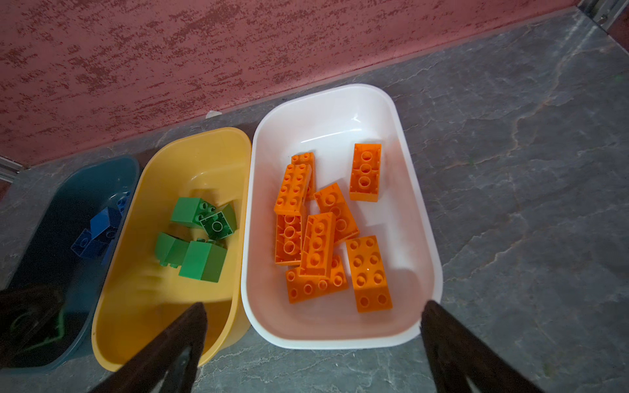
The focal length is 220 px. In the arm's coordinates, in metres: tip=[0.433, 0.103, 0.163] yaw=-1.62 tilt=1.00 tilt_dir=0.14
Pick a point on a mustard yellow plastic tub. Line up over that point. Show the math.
Mustard yellow plastic tub: at (200, 167)
Spot straight below the gripper: (351, 319)
Offset right in the picture ≈ -0.210 m
Offset up in the picture ≈ 0.195 m
Picture right, in the arm's axes = (cos(yaw), sin(yaw)) = (cos(-1.62), sin(-1.62)) = (-0.049, -0.999)
Picture up, in the arm's axes = (-sin(yaw), cos(yaw)) = (0.999, -0.049)
Move = offset right * picture right + offset up * picture up = -0.210 * (-0.049, -0.999) + 0.195 * (0.999, -0.049) = (0.205, 0.200) m
New position = tip + move = (0.433, 0.103) + (0.205, 0.200) = (0.638, 0.303) m
Distance to move = sqrt(0.205^2 + 0.200^2) = 0.286 m
Lined up already (within 0.02 m)? 0.286 >= 0.02, so no
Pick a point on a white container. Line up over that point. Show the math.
White container: at (337, 118)
Spot straight below the gripper: (351, 319)
Offset right in the picture ≈ 0.007 m (measured in the arm's xy plane; from this camera angle, the point appears left of the landing spot)
Offset up in the picture ≈ 0.218 m
Picture right, in the arm's axes = (cos(yaw), sin(yaw)) = (cos(-1.62), sin(-1.62)) = (-0.049, -0.999)
Picture up, in the arm's axes = (-sin(yaw), cos(yaw)) = (0.999, -0.049)
Move = offset right * picture right + offset up * picture up = 0.007 * (-0.049, -0.999) + 0.218 * (0.999, -0.049) = (0.217, -0.018) m
New position = tip + move = (0.433, 0.103) + (0.217, -0.018) = (0.650, 0.085) m
Distance to move = sqrt(0.217^2 + (-0.018)^2) = 0.218 m
Lined up already (within 0.02 m)? 0.218 >= 0.02, so no
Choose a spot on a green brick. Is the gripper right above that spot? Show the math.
Green brick: at (193, 209)
Spot straight below the gripper: (351, 319)
Offset right in the picture ≈ -0.188 m
Offset up in the picture ≈ 0.120 m
Picture right, in the arm's axes = (cos(yaw), sin(yaw)) = (cos(-1.62), sin(-1.62)) = (-0.049, -0.999)
Picture up, in the arm's axes = (-sin(yaw), cos(yaw)) = (0.999, -0.049)
Move = offset right * picture right + offset up * picture up = -0.188 * (-0.049, -0.999) + 0.120 * (0.999, -0.049) = (0.129, 0.182) m
New position = tip + move = (0.433, 0.103) + (0.129, 0.182) = (0.562, 0.285) m
Distance to move = sqrt(0.129^2 + 0.182^2) = 0.223 m
Lined up (within 0.02 m)? 0.223 >= 0.02, so no
